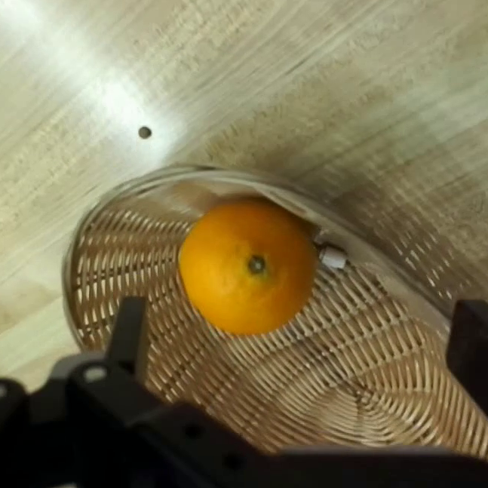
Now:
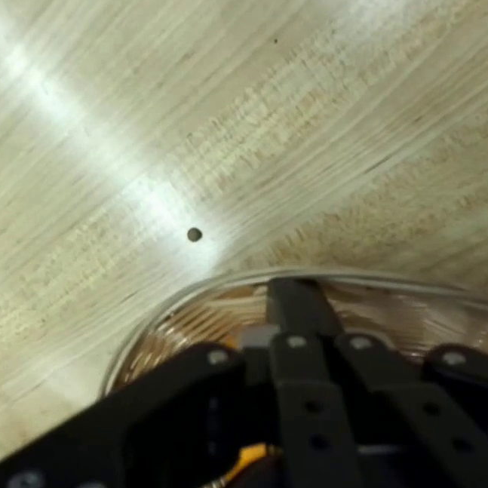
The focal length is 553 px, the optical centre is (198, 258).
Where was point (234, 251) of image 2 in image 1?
[180, 146]
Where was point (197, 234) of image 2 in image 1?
[147, 132]
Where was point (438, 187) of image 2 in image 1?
[345, 85]
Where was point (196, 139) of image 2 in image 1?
[142, 45]
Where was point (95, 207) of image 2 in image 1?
[55, 110]
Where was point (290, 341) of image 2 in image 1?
on the gripper
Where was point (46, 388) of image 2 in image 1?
[23, 274]
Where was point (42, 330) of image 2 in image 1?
[16, 223]
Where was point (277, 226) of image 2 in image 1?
[215, 123]
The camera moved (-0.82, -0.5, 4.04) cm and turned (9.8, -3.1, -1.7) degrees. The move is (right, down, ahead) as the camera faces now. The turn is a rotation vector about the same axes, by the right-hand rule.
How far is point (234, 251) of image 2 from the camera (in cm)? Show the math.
Same point in image 1: (180, 146)
Lens distortion: small
Corrected for the turn = (180, 146) rotated by (-9.8, 3.1, 1.7) degrees = (212, 242)
Disparity in x = 212 - 234 = -22 px
Pixels from centre = 212 - 198 = 14 px
Depth = (focal length * move right - pixels from centre * move ahead) / disparity = (553 * (-0.82) - 14 * 4.04) / (-22) = (-453.46 - 56.56) / (-22) = -510.02 / (-22) = 23.2 cm
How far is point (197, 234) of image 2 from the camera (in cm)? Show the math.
Same point in image 1: (147, 132)
Lens distortion: small
Corrected for the turn = (147, 132) rotated by (-9.8, 3.1, 1.7) degrees = (180, 228)
Disparity in x = 180 - 197 = -17 px
Pixels from centre = 180 - 198 = -18 px
Depth = (focal length * move right - pixels from centre * move ahead) / disparity = (553 * (-0.82) - (-18) * 4.04) / (-17) = (-453.46 - (-72.72)) / (-17) = -380.74 / (-17) = 22.4 cm
